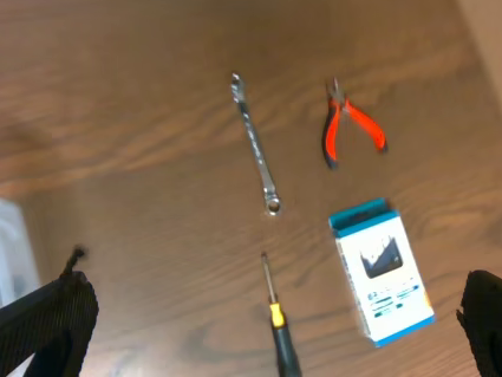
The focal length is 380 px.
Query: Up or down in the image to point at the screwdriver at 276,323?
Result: Down.
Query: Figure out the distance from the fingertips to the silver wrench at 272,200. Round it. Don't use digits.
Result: Thirty-four centimetres.
